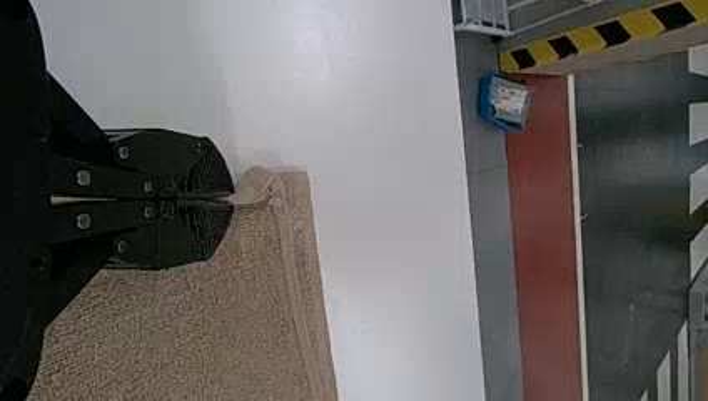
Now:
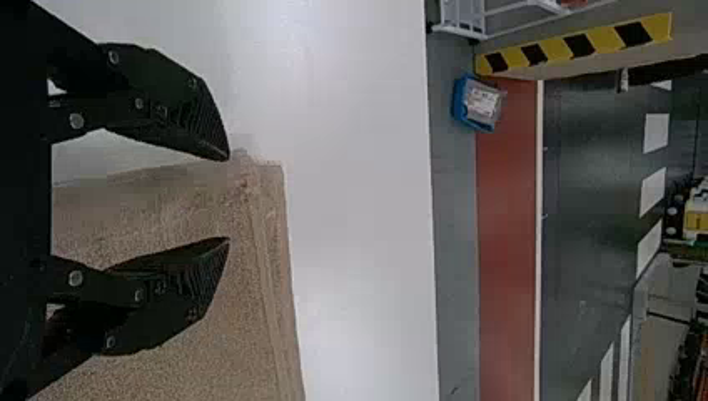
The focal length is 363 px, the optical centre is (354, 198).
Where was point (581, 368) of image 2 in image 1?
[636, 378]
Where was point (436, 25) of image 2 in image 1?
[458, 25]
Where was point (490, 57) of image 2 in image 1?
[515, 54]
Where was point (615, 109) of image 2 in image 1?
[654, 100]
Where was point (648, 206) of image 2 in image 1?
[699, 202]
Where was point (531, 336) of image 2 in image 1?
[577, 344]
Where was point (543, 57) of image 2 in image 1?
[573, 49]
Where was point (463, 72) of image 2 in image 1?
[488, 71]
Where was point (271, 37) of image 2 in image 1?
[288, 21]
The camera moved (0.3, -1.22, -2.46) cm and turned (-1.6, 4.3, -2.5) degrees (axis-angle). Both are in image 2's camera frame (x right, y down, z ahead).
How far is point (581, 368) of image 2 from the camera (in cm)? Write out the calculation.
Same point in image 1: (636, 378)
Lens distortion: small
With the camera's turn undone = (636, 378) rotated by (1.6, -4.3, 2.5) degrees = (584, 367)
Shift in x = 584 − 581 = 3 px, too small to triangulate
Estimated depth ≈ 374.4 cm
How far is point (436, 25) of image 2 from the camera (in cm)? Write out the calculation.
Same point in image 1: (458, 25)
Lens distortion: small
With the camera's turn undone = (458, 25) rotated by (1.6, -4.3, 2.5) degrees = (438, 20)
Shift in y = 20 − 25 = -5 px, too small to triangulate
Estimated depth ≈ 159.2 cm
